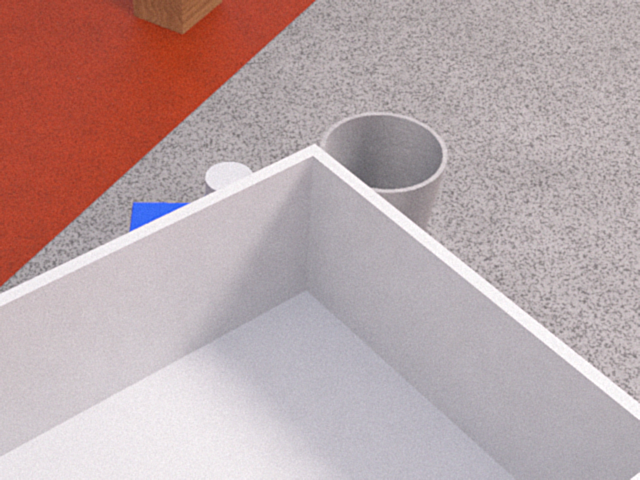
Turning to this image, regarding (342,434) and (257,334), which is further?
(257,334)

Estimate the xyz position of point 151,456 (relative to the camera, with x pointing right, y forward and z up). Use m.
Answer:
(-0.100, 0.780, -0.128)

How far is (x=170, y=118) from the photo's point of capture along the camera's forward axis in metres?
2.06

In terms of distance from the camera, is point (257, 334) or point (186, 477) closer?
point (186, 477)

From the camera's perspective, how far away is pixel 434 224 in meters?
0.95

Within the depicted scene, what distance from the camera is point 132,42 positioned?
2202 millimetres

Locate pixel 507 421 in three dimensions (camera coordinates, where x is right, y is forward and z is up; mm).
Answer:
(108, 760, -105)

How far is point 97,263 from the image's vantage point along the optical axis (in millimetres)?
735

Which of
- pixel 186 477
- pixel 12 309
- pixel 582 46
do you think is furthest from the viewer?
pixel 582 46

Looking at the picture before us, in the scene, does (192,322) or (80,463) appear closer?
(80,463)

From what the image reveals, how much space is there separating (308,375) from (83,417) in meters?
0.14

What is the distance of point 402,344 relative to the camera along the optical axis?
818mm

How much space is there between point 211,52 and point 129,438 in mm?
1468

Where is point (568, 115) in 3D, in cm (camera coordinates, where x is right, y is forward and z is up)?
(19.8, 104.9, 9.9)

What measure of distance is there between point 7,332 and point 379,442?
0.23 metres

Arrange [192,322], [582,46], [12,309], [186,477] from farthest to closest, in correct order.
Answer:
[582,46] → [192,322] → [186,477] → [12,309]

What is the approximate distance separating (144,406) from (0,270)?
1.04 m

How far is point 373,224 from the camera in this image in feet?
2.58

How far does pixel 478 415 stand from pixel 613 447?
0.358 ft

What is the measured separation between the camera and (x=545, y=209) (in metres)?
0.96

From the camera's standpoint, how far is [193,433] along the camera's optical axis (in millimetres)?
794

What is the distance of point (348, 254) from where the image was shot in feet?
2.70

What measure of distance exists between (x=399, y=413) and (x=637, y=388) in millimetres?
156
